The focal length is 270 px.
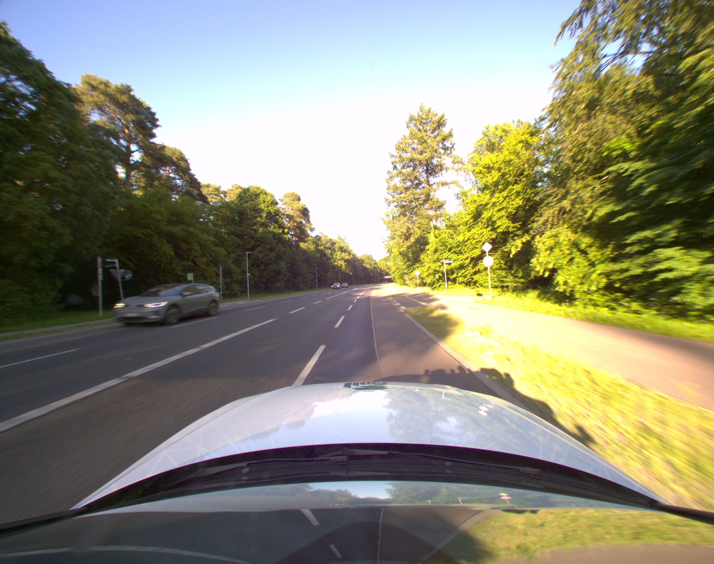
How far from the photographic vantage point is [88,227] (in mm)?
15121

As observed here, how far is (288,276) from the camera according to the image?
5318cm

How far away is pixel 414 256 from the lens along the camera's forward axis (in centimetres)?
5266

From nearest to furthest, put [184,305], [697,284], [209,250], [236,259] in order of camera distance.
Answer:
[697,284], [184,305], [209,250], [236,259]

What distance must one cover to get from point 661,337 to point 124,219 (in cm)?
3132

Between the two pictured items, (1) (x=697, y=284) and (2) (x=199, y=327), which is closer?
(1) (x=697, y=284)

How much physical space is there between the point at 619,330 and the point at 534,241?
6640 mm

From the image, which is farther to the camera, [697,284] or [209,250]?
[209,250]

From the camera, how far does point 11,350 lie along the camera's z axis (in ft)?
21.0

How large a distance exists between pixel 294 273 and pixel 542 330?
55.3m

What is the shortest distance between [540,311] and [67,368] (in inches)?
563

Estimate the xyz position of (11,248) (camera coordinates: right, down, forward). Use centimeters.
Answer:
(-1550, -138, 1184)

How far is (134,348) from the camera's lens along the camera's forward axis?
21.2 ft

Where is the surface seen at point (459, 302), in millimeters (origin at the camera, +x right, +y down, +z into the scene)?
(6332, 1425, 17450)

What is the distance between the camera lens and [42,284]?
14491mm

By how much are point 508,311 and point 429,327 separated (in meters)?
5.29

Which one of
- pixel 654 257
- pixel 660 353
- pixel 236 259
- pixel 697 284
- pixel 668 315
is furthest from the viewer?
pixel 236 259

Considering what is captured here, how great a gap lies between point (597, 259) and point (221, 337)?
532 inches

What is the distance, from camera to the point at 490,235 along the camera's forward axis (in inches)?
1010

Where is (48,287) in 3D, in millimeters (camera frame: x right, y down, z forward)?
(-17389, 393, 14794)

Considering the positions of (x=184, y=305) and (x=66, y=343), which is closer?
(x=66, y=343)

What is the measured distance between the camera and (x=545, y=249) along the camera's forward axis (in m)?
12.1

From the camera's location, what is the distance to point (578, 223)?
11.3 meters
